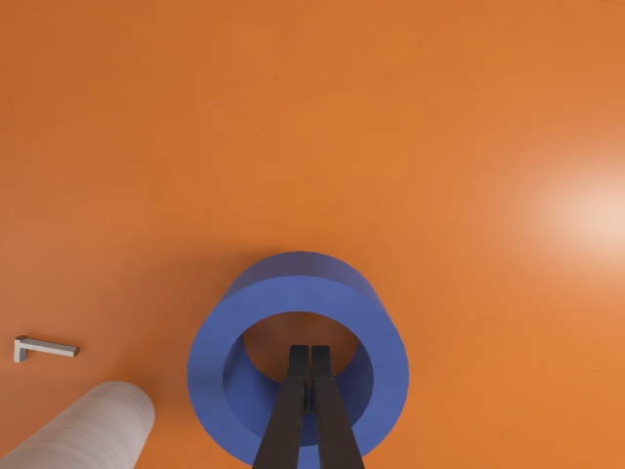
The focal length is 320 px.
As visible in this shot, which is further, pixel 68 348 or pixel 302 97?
pixel 68 348

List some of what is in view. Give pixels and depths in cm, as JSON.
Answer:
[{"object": "hex key", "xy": [41, 346], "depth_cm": 20.2}]

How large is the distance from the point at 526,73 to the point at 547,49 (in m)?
0.016

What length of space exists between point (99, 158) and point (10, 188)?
0.187 ft

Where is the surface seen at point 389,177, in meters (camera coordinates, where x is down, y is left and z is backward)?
(-0.034, -0.045, -0.189)

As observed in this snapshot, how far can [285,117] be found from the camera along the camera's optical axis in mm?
182

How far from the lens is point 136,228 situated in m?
0.194

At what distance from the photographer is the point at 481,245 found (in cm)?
19.7

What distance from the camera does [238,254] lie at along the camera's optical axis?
0.647ft

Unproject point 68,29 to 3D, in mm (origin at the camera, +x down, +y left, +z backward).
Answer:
(-111, 132, -173)

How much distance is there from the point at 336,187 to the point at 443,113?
7.4 centimetres

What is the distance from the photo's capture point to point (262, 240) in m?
0.196

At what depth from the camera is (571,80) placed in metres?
0.180

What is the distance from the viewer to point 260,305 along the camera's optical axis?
153 millimetres

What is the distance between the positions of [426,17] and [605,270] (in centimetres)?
18.8

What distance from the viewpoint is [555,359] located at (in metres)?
0.212

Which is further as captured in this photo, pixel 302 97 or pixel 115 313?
pixel 115 313

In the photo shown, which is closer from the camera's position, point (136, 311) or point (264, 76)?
point (264, 76)
